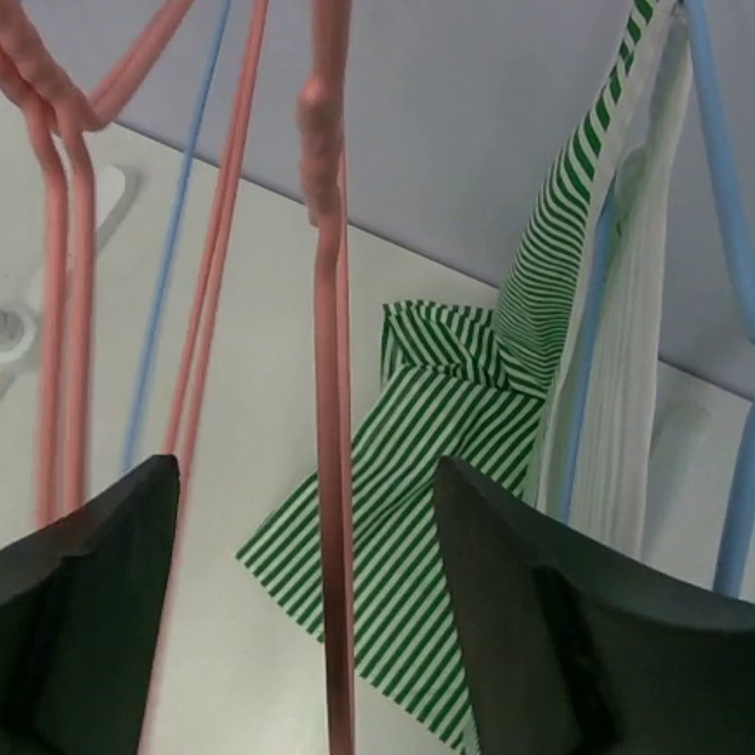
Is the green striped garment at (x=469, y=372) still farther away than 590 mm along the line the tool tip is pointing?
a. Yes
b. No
b
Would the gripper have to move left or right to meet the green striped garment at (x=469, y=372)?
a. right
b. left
a
